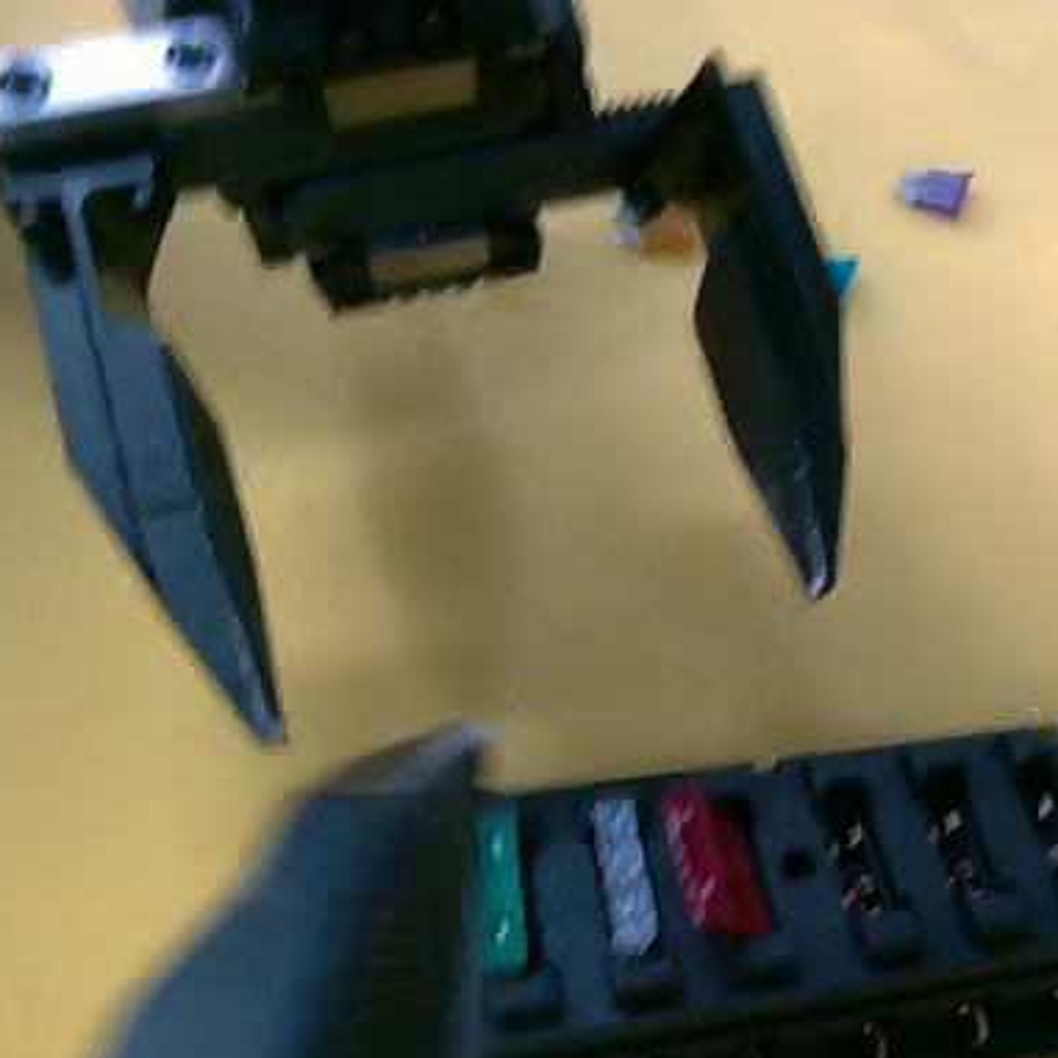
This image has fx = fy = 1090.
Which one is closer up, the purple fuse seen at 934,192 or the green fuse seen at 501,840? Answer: The green fuse is nearer the lens.
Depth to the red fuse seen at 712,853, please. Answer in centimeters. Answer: Around 14.1 cm.
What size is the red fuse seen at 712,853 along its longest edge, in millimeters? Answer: Around 20 mm, longest side.
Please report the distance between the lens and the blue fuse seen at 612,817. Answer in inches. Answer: The depth is 5.7 in.
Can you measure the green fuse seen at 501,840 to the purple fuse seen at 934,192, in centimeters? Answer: roughly 22.8 cm
